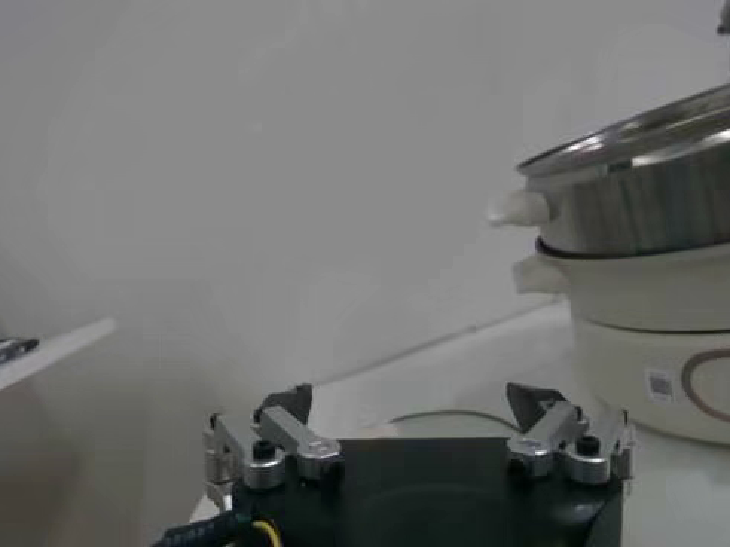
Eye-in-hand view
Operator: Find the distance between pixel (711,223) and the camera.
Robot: 26.4 cm
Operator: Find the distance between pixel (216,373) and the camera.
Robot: 74.7 cm
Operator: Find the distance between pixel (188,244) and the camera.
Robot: 71.1 cm
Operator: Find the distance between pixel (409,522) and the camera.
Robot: 13.0 cm
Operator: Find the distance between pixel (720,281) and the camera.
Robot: 27.4 cm
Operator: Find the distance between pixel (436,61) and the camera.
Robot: 64.8 cm
